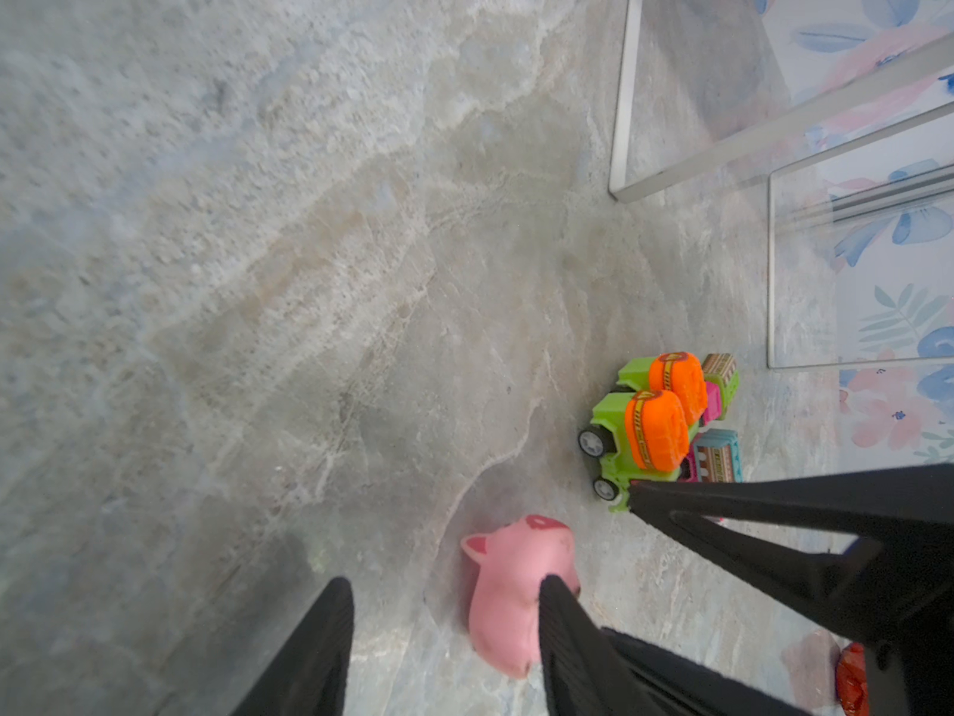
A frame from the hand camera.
Looking at this frame, how far are the fingertips from the small pink plastic pig at pixel 529,550, in inches? Digits only.
Answer:
1.5
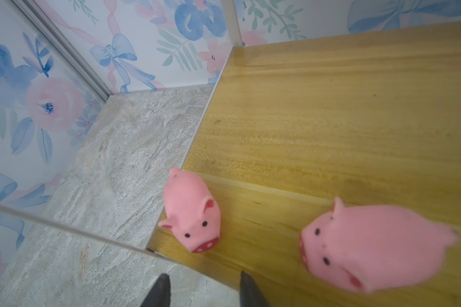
Looking at this frame, how far are the fingertips from the pink pig at pixel 369,248, in inches? Digits only.
Answer:
2.8
